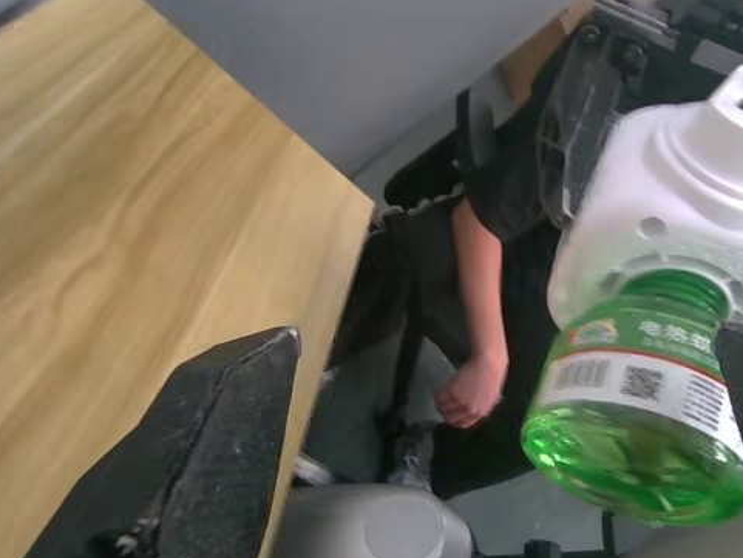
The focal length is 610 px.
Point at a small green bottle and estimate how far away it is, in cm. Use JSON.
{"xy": [632, 428], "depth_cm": 10.4}
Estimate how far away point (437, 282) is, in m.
0.924
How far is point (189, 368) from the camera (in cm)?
7.9
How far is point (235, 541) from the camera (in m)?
0.074
